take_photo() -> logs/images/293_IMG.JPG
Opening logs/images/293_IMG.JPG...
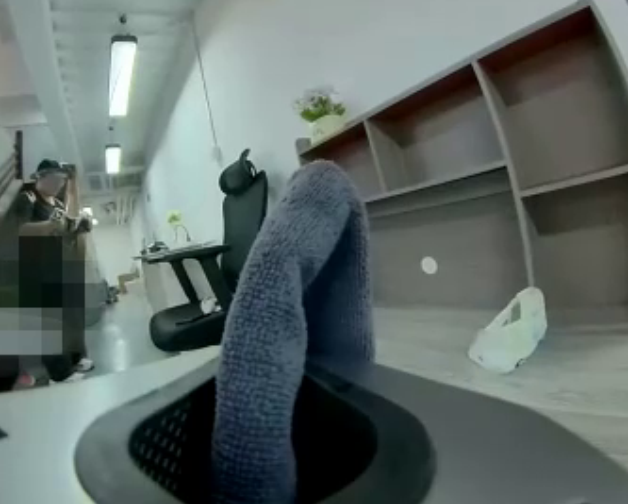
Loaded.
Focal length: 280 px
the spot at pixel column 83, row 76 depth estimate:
186 cm.
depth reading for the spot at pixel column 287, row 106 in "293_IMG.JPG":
110 cm.
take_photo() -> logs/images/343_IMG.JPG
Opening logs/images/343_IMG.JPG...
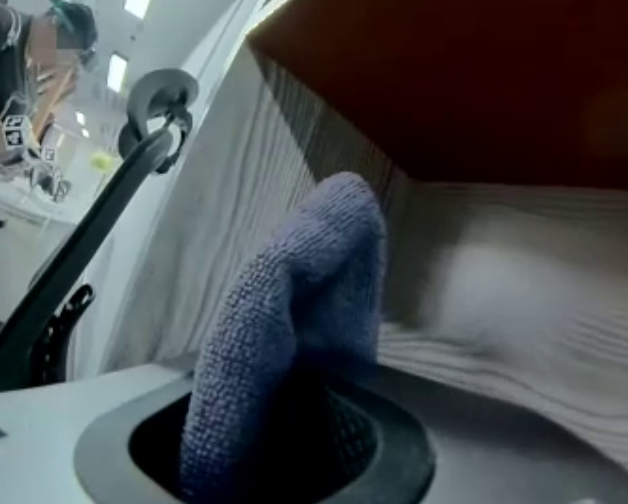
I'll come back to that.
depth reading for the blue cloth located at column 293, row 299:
8 cm.
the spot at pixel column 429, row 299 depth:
15 cm.
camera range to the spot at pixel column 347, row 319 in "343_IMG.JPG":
10 cm.
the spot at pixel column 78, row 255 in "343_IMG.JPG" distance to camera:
27 cm.
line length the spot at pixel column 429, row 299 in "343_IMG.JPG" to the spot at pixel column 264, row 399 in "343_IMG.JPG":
11 cm.
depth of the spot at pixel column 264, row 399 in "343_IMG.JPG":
7 cm.
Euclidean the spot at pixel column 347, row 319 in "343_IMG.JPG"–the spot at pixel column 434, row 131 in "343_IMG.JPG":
9 cm.
